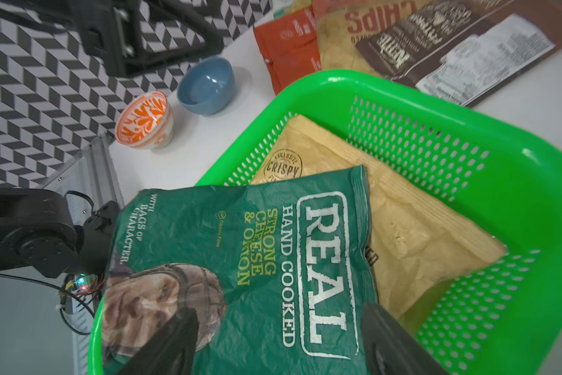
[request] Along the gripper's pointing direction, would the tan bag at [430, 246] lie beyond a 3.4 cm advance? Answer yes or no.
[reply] Yes.
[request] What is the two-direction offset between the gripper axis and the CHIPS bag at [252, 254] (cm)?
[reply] 1.7 left, 6.2 down
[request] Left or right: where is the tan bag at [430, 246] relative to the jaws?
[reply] right
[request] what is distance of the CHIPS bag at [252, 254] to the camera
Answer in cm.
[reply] 21.3
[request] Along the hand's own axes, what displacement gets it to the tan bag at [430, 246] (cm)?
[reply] 12.0 right, 2.4 down, 7.0 forward
